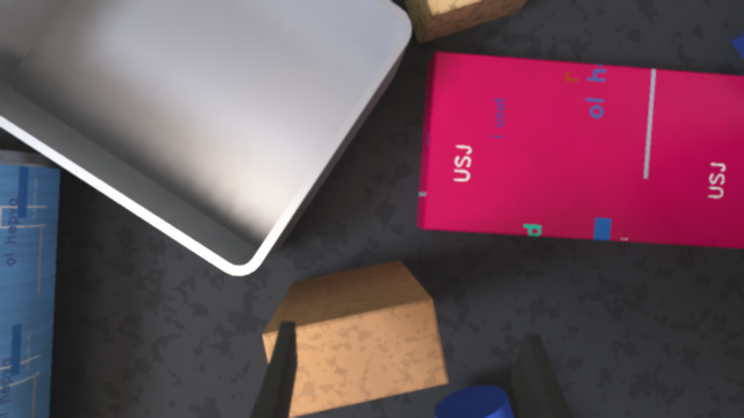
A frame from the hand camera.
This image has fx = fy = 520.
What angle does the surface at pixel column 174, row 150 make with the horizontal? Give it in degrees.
About 0 degrees.

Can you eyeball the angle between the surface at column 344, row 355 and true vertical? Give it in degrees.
About 90 degrees.

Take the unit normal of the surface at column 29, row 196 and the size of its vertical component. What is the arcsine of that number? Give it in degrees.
About 15 degrees.

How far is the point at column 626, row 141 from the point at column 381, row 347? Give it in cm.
About 14.3 centimeters.

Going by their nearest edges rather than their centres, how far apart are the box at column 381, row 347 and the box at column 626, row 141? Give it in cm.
About 1.7 centimeters.

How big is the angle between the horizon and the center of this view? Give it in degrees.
About 87 degrees.

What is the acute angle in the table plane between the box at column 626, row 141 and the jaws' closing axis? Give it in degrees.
About 1 degree.

